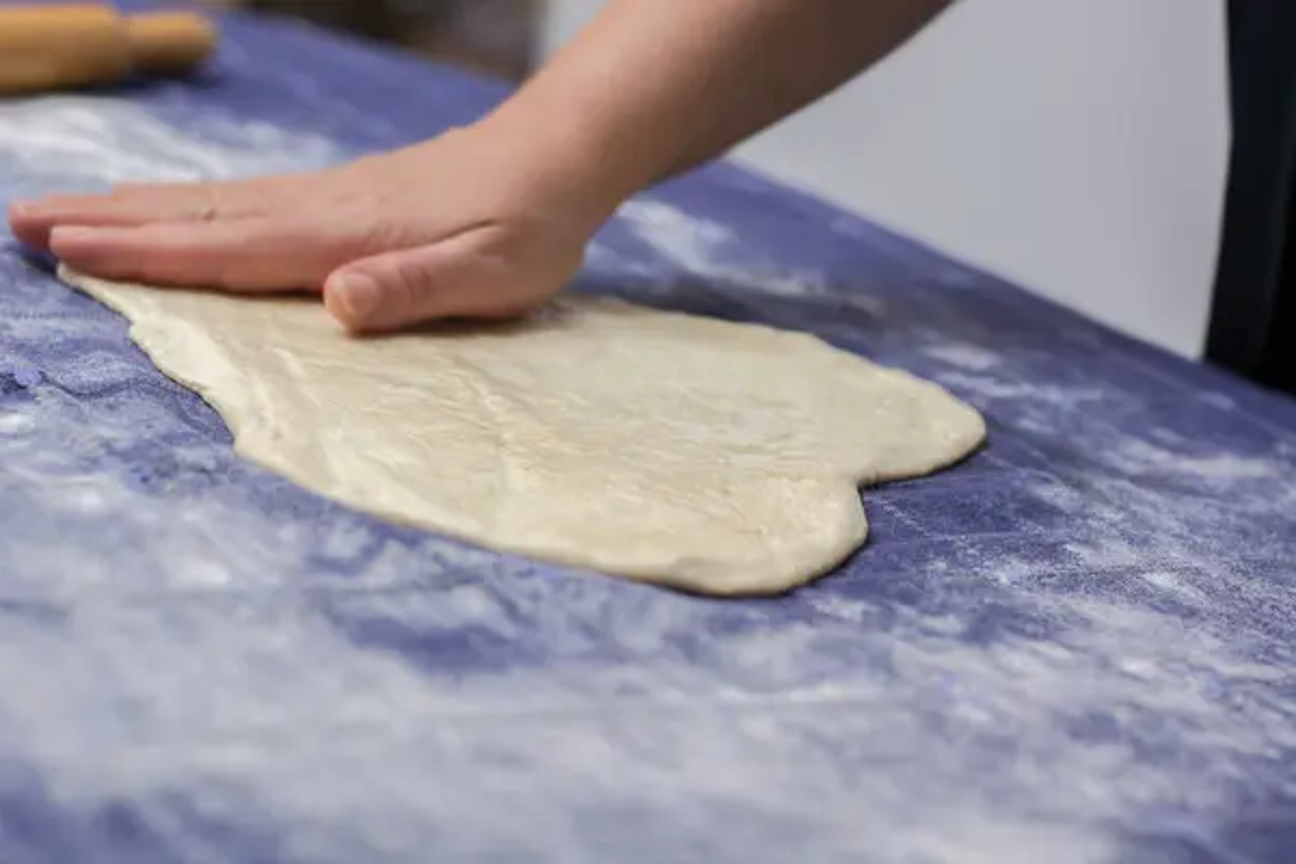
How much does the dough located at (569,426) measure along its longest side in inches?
about 10.6in

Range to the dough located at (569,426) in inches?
about 29.6in

